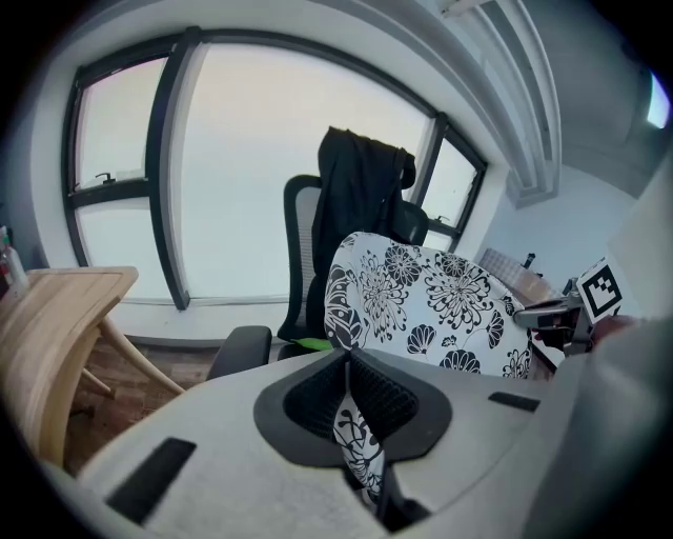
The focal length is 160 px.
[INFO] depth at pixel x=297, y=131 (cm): 67.8
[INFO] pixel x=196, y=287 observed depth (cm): 90.4
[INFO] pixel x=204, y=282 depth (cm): 91.1
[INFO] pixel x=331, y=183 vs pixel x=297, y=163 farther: pixel x=297, y=163
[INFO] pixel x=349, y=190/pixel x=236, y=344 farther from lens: pixel x=349, y=190
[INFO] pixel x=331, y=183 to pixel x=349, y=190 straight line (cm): 5.9
